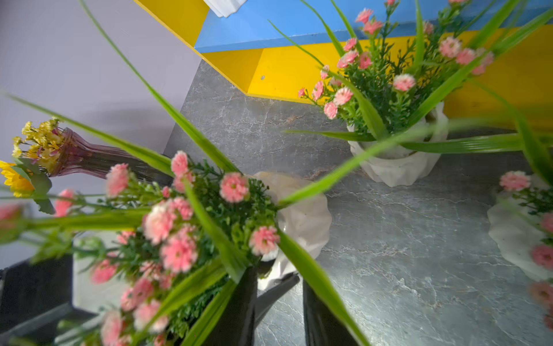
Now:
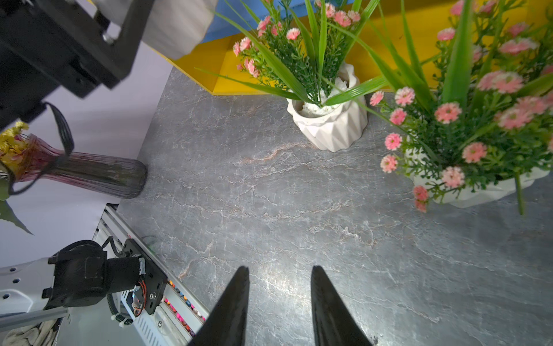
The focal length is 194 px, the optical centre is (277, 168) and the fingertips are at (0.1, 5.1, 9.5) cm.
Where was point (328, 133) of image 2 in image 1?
[397, 176]
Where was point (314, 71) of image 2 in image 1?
[409, 119]
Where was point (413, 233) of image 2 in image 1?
[492, 306]
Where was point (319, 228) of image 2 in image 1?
[367, 271]
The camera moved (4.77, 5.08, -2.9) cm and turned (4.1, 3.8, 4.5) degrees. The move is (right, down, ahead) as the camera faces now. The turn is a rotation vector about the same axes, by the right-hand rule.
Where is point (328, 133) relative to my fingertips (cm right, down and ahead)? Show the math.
In image 1: (397, 176)
Lens distortion: small
Corrected for the turn = (397, 176) rotated by (-4.1, -3.8, -4.5) degrees = (381, 181)
Parallax in x = 381 - 328 = 53 px
Pixels from centre = 381 - 277 = 104 px
Depth = (focal length * move right - pixels from centre * move ahead) / parallax = (194 * 4.77 - 104 * (-2.9)) / 53 = (925.38 - (-301.6)) / 53 = 1226.98 / 53 = 23.2 cm
Right of the camera ~ 6.1 cm
Down from the camera ~ -3.8 cm
From the fingertips = (right, down, depth) - fingertips = (6.1, -3.8, 23.2) - (0.1, 5.1, 9.5) = (6.0, -8.9, 13.7) cm
Is that point where the fingertips would close? no
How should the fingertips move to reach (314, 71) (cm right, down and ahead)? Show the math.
In image 1: (409, 119)
Lens distortion: small
Corrected for the turn = (409, 119) rotated by (-4.1, -3.8, -4.5) degrees = (386, 126)
Parallax in x = 386 - 314 = 72 px
Pixels from centre = 386 - 277 = 109 px
Depth = (focal length * move right - pixels from centre * move ahead) / parallax = (194 * 4.77 - 109 * (-2.9)) / 72 = (925.38 - (-316.1)) / 72 = 1241.48 / 72 = 17.2 cm
Right of the camera ~ 3.3 cm
Down from the camera ~ -8.0 cm
From the fingertips = (right, down, depth) - fingertips = (3.3, -8.0, 17.2) - (0.1, 5.1, 9.5) = (3.2, -13.1, 7.7) cm
Is that point where the fingertips would close? no
